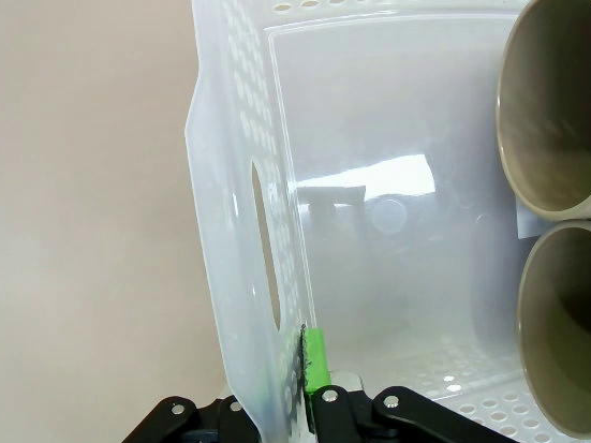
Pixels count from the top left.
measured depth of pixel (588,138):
15.6 cm
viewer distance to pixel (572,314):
17.0 cm
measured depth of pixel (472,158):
17.8 cm
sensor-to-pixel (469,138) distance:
17.6 cm
